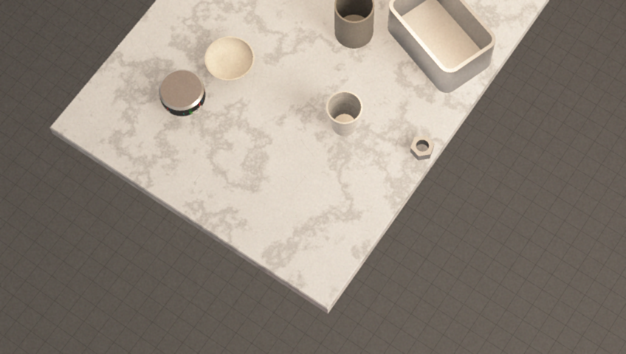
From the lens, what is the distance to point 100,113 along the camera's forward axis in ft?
7.934

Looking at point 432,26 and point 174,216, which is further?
point 174,216

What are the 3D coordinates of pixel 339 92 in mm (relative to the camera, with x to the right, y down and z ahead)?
(49, -153, 2340)

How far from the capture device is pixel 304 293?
227.6 centimetres

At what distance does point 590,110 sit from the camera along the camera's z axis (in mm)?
3378

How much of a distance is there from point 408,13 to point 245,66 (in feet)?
1.087

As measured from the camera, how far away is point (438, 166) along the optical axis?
332.6 centimetres

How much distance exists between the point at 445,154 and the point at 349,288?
1.448ft

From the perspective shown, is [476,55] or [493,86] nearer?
[476,55]

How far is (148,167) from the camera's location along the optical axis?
2375mm

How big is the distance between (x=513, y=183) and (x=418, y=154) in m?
1.008

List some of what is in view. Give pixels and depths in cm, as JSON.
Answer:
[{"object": "can", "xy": [181, 92], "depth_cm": 239.3}, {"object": "bin", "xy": [442, 39], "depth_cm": 246.0}]

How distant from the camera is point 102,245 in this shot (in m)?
3.263

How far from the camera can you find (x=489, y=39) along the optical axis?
2.387 m

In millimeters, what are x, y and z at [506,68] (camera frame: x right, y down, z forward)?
(516, -290, 3431)

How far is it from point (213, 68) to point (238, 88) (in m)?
0.062

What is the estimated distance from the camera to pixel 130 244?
3.262 m

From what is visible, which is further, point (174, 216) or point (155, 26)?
point (174, 216)
